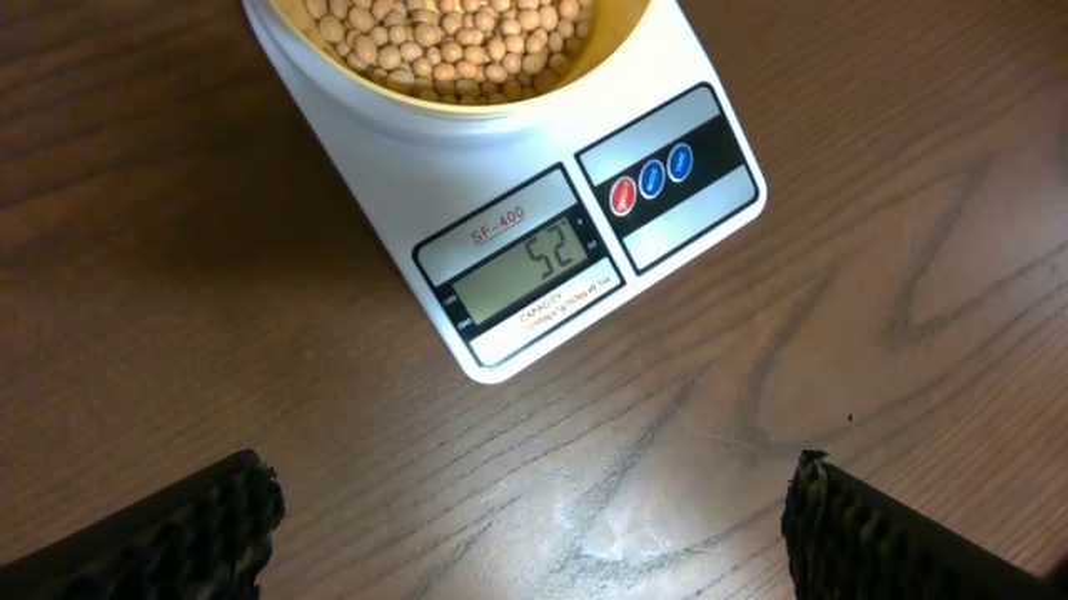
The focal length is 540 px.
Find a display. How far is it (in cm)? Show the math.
Position in the image: (546, 255)
Opposite edges: (464, 305), (577, 237)
Size in the image = sqrt((577 - 464)**2 + (305 - 237)**2) = 132 px
Actual size ~ 5.2 cm
Distance from the camera = focal length * actual size / size in the image = 540 * 5.2 / 132 = 21.3 cm
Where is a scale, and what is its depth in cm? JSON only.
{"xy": [539, 210], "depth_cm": 21.0}
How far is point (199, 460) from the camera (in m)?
0.204
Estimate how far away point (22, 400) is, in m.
0.193
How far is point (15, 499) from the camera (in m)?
0.192
